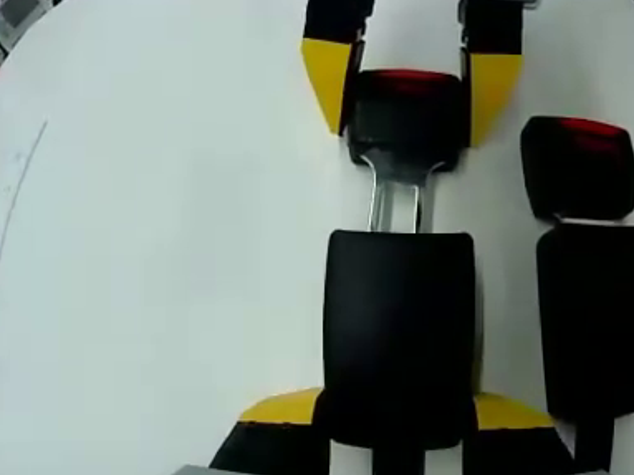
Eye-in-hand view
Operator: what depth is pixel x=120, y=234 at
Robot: The camera is 171 mm from pixel x=120, y=234.
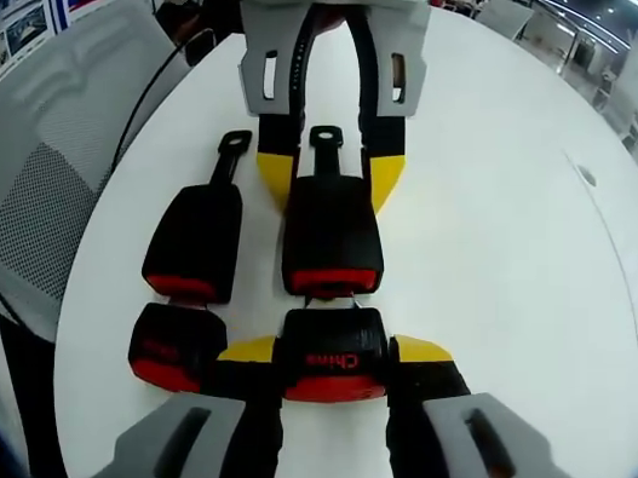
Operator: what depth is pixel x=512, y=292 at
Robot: The camera is 141 mm from pixel x=512, y=292.
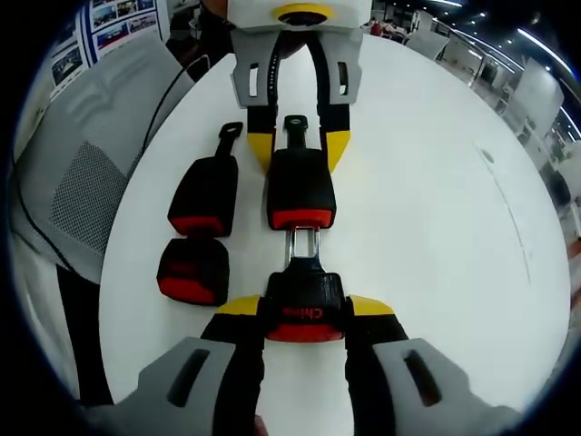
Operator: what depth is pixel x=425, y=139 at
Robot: The camera is 229 mm from pixel x=425, y=139.
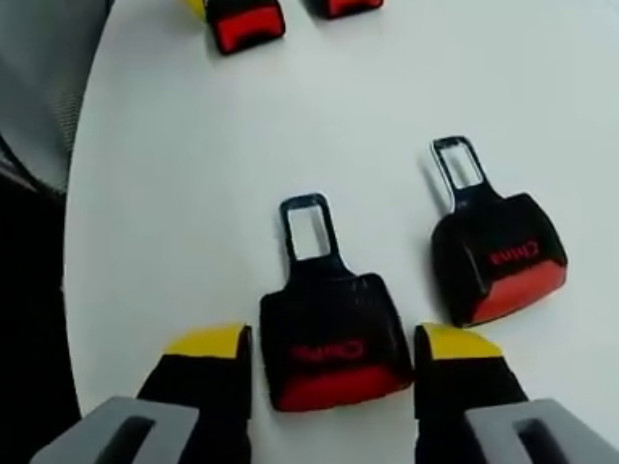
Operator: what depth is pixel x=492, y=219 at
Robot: The camera is 126 mm from pixel x=492, y=219.
